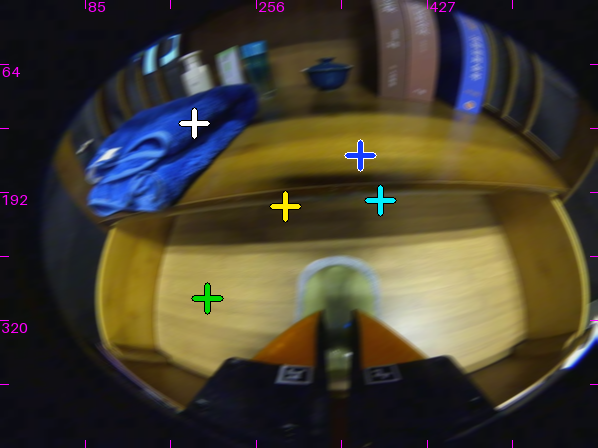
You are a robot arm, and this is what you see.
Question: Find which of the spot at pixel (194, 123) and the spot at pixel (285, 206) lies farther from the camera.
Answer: The spot at pixel (285, 206)

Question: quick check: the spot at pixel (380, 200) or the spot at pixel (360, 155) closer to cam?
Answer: The spot at pixel (360, 155)

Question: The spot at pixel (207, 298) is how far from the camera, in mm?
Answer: About 214 millimetres

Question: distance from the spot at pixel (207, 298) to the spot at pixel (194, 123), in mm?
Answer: About 210 millimetres

